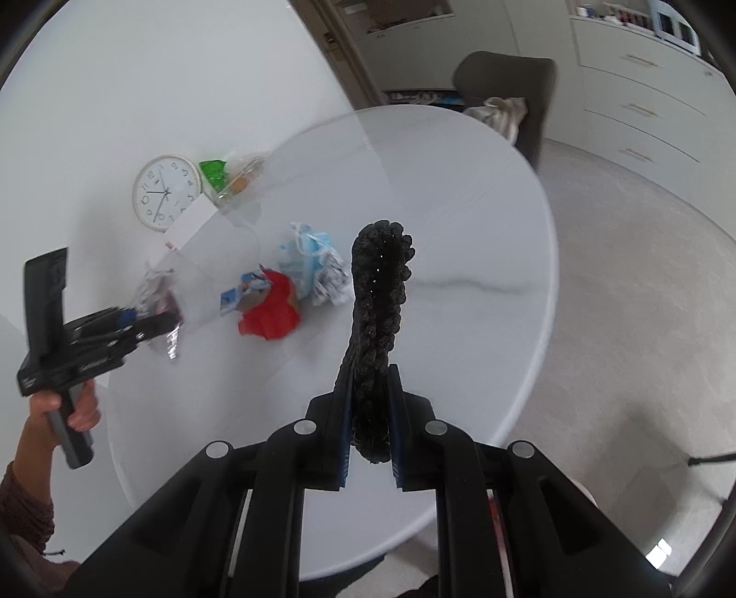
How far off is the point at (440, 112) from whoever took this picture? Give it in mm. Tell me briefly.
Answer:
The range from the camera to the point at (440, 112) is 572 millimetres.
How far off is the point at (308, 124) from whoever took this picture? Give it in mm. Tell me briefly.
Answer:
The range from the camera to the point at (308, 124) is 914 millimetres.
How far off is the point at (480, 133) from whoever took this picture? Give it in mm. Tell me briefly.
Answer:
The range from the camera to the point at (480, 133) is 459 millimetres.
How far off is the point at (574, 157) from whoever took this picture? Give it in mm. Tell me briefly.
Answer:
The range from the camera to the point at (574, 157) is 1264 millimetres.
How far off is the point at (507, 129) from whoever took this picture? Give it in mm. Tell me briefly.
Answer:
The range from the camera to the point at (507, 129) is 628 millimetres.
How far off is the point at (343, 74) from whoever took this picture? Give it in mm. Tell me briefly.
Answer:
The range from the camera to the point at (343, 74) is 2218 millimetres.
